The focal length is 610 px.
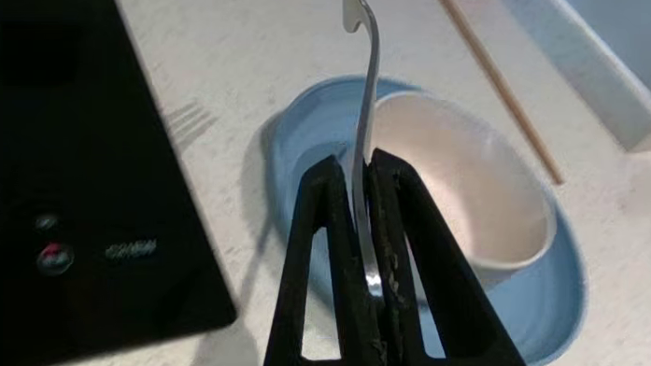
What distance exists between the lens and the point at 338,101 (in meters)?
0.358

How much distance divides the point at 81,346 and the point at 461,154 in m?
0.227

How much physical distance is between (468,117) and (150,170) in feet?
0.571

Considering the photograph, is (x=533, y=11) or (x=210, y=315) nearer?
(x=210, y=315)

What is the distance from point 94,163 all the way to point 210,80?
0.102m

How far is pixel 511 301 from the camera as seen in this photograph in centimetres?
34.5

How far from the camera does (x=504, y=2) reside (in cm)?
62.1

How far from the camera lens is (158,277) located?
0.818ft

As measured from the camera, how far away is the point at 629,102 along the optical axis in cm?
53.9

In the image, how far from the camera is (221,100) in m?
0.345

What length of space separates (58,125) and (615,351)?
13.19 inches

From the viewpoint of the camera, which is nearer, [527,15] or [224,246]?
[224,246]

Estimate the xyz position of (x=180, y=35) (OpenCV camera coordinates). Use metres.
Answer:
(-0.088, -0.088, 0.363)

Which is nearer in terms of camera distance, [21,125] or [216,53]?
[21,125]

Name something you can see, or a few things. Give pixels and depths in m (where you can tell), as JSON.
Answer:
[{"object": "grey metal fork", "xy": [369, 67]}, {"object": "cream bowl", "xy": [461, 177], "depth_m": 0.355}, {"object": "pale blue plate", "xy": [544, 308], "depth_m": 0.344}]

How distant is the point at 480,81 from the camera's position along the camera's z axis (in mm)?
499

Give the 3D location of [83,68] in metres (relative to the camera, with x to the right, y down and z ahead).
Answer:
(-0.123, -0.058, 0.303)

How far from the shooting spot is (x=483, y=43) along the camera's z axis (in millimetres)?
546
